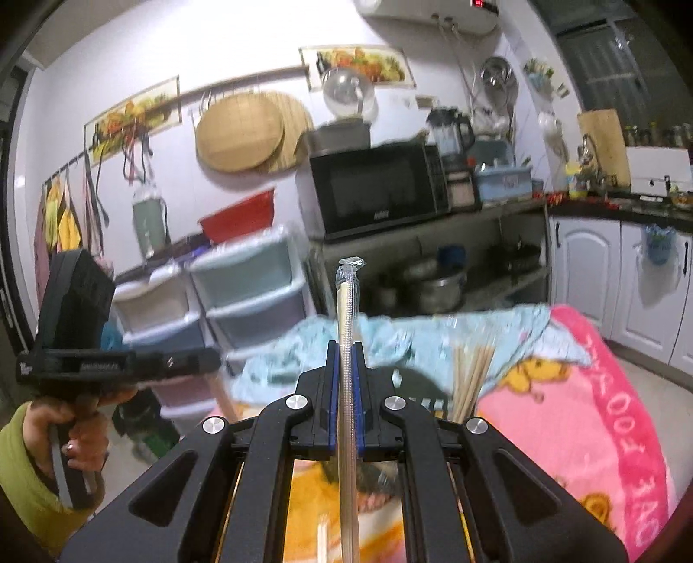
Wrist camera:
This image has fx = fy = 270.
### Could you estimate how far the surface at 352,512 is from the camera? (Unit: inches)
Depth: 3.1 in.

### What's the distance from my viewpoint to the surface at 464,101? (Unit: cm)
Maybe 119.1 cm.

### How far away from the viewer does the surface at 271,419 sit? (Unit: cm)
Estimated at 6.9 cm.

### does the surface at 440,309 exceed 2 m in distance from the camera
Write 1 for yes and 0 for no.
0

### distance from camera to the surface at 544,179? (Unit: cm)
Around 118.8 cm.

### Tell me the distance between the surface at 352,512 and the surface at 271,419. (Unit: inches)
It comes to 2.4 in.

